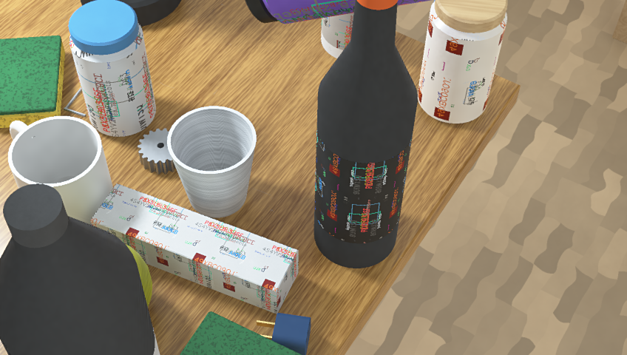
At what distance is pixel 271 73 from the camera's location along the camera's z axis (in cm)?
96.6

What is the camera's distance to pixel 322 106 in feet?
2.250

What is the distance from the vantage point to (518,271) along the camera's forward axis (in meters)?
1.911

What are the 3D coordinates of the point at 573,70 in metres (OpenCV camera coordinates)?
(0.645, -0.265, 2.274)

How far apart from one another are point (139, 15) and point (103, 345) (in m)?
0.546

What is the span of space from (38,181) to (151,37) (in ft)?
0.751

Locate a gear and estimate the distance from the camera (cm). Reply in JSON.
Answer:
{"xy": [156, 152], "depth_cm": 87.4}

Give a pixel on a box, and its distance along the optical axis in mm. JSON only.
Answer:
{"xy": [200, 248], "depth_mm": 783}

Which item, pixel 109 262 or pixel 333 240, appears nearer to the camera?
pixel 109 262

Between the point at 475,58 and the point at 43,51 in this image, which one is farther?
the point at 43,51

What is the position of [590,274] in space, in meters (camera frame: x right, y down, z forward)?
(0.577, 0.201, 1.909)

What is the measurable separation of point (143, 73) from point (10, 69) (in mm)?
161

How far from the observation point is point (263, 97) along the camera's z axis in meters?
0.945

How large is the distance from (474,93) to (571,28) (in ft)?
5.232

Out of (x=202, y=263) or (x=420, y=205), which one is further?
(x=420, y=205)

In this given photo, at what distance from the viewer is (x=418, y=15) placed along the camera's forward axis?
7.834 feet

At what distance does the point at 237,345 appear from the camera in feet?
2.426

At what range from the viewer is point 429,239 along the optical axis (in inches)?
76.97

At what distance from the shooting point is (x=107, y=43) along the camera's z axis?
80.9 centimetres
